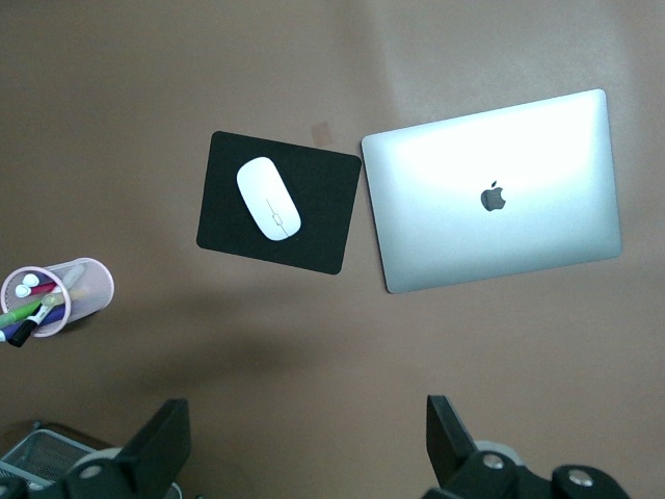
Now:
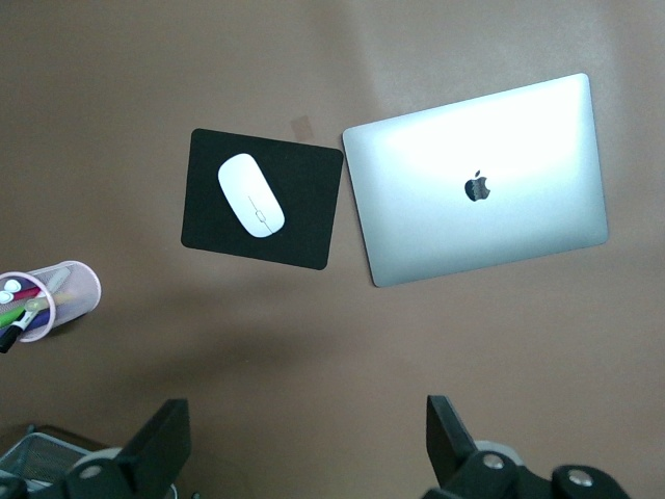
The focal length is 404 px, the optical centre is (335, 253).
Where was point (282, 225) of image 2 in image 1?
[298, 229]
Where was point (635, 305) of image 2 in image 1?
[646, 319]
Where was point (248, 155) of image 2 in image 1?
[268, 159]
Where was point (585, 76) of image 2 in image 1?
[602, 92]
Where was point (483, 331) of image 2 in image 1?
[494, 340]
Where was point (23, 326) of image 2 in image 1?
[38, 321]
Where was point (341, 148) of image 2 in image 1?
[359, 155]
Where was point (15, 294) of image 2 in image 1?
[32, 289]
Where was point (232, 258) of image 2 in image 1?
[246, 260]
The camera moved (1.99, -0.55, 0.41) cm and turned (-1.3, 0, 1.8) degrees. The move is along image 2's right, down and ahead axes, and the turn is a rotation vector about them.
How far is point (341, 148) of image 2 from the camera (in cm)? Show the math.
Match in image 1: (359, 155)
Lens distortion: small
Corrected for the turn = (359, 155) rotated by (1.3, 0, -1.8) degrees = (356, 145)
Disparity in x = 356 - 341 = 15 px
Pixels from centre = 356 - 335 = 21 px
Depth = (focal length · move right - pixels from centre · move ahead) / disparity = (404 · 1.99 - 21 · 0.41) / 15 = (803.96 - 8.61) / 15 = 795.35 / 15 = 53.0 cm
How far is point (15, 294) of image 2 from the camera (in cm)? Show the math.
Match in image 1: (32, 289)
Lens distortion: small
Corrected for the turn = (32, 289) rotated by (1.3, 0, -1.8) degrees = (34, 289)
Disparity in x = 34 - 15 = 19 px
Pixels from centre = 34 - 335 = -301 px
Depth = (focal length · move right - pixels from centre · move ahead) / disparity = (404 · 1.99 - (-301) · 0.41) / 19 = (803.96 - (-123.41)) / 19 = 927.37 / 19 = 48.8 cm
